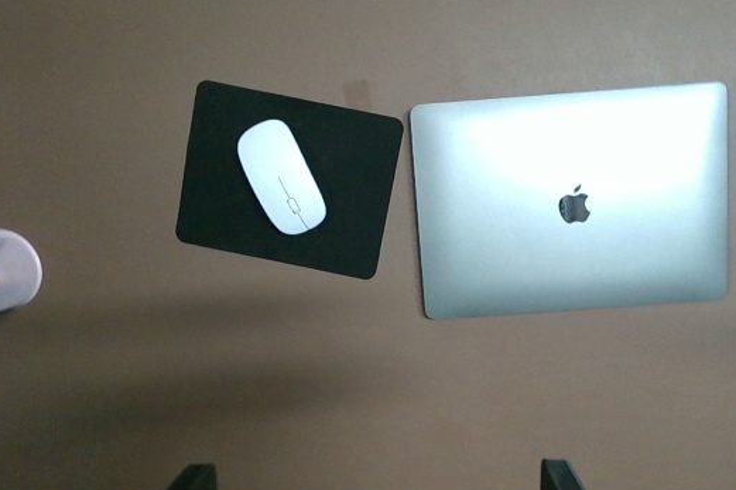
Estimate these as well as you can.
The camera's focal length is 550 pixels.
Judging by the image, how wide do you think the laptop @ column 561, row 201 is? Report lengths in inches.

roughly 8.3 in

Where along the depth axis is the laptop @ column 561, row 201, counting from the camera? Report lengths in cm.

roughly 53.4 cm

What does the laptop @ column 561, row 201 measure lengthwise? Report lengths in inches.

roughly 12.0 in

